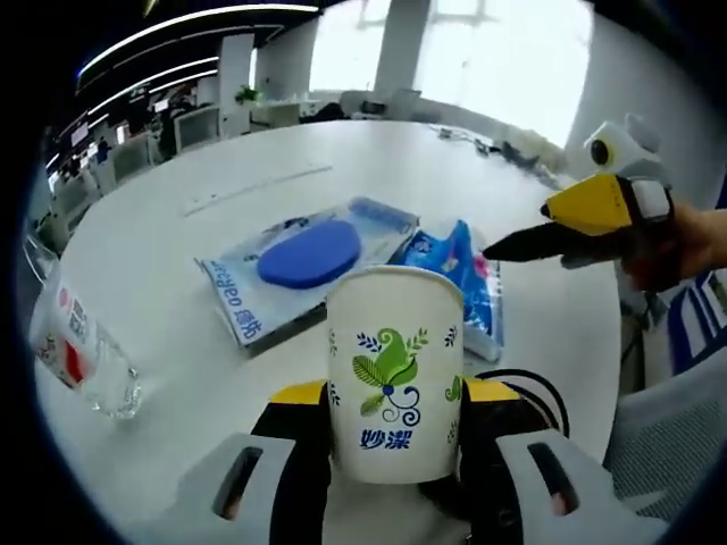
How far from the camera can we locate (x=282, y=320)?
16.3cm

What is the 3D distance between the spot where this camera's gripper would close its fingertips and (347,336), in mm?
47

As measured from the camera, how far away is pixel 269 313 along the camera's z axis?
0.167 metres

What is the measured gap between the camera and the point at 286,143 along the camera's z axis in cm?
56.0

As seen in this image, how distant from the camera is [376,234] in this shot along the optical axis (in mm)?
256

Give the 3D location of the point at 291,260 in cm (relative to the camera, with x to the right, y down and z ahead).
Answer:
(-8.7, -1.8, 20.7)

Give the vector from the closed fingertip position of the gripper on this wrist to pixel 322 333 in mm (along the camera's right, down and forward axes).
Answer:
(-46, -11, 50)

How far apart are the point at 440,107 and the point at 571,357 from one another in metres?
2.626

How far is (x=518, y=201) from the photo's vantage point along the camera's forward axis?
1.511ft

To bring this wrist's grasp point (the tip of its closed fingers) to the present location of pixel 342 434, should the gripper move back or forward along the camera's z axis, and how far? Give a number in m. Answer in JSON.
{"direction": "back", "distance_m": 0.045}

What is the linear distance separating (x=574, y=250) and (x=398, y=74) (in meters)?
3.114

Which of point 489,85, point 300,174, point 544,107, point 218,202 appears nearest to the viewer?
point 218,202

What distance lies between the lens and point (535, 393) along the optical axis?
154mm

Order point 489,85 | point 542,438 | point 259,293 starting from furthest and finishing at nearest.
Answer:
point 489,85 > point 259,293 > point 542,438

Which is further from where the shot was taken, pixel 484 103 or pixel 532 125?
pixel 484 103

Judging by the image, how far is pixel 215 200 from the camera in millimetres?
300

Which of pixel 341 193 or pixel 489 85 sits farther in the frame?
pixel 489 85

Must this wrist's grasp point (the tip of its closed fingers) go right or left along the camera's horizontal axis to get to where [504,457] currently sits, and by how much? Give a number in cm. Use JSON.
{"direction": "right", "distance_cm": 3.6}

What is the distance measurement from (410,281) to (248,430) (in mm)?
135

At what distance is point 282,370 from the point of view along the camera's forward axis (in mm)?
146

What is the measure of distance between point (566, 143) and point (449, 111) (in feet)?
3.991

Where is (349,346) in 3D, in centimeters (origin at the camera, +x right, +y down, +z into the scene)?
(-1.4, 2.5, 8.7)

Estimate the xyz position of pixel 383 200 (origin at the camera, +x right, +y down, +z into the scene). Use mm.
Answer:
(-5, -118, 342)

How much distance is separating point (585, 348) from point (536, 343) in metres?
0.080

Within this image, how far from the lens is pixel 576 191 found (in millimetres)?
71

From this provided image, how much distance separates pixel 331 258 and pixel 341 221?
0.065m

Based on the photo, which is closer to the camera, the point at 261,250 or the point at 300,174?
the point at 261,250
